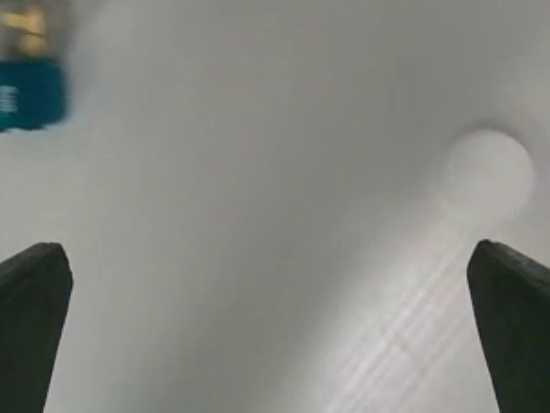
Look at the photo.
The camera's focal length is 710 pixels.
| depth to point (91, 183) (m) | 0.329 |
| point (221, 122) depth from viewpoint (m) | 0.317 |
| depth at point (330, 40) (m) | 0.306 |
| camera-to-point (116, 272) distance (m) | 0.334 |
